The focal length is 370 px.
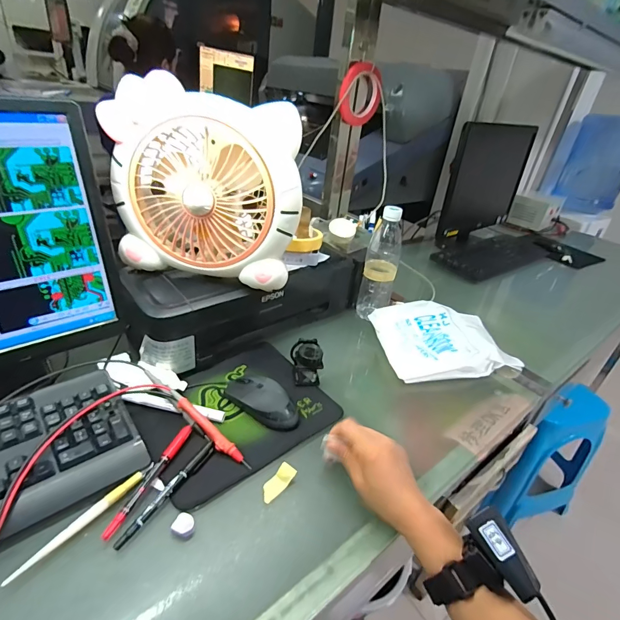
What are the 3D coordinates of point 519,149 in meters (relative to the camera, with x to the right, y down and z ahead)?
(0.618, -0.474, 1.095)

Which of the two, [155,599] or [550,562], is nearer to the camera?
[155,599]

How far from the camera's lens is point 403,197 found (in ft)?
5.250

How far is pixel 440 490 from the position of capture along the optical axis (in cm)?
45.5

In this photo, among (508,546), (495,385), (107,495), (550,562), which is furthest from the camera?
(550,562)

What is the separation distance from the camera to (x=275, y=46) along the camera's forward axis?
2.147m

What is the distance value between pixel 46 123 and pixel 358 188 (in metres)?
1.159

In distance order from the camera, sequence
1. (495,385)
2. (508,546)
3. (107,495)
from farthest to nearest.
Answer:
1. (495,385)
2. (107,495)
3. (508,546)

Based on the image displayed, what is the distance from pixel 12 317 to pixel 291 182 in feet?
1.228

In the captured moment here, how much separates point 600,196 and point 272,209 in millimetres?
1643

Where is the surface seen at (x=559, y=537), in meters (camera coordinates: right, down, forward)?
(1.063, 0.972, 1.582)

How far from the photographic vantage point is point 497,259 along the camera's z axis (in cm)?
105.6

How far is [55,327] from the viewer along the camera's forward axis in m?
0.469

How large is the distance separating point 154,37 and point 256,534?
152.2 centimetres

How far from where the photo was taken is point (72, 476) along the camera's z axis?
15.35 inches

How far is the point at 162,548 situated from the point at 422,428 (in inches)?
14.42

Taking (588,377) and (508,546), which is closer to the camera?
(508,546)

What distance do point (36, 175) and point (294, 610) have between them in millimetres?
516

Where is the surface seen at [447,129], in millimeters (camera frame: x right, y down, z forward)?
(567, -742, 1527)

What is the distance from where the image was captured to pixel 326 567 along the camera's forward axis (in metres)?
0.368

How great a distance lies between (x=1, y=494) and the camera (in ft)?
1.180

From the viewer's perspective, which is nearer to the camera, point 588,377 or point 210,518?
point 210,518

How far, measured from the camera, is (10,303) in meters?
0.433
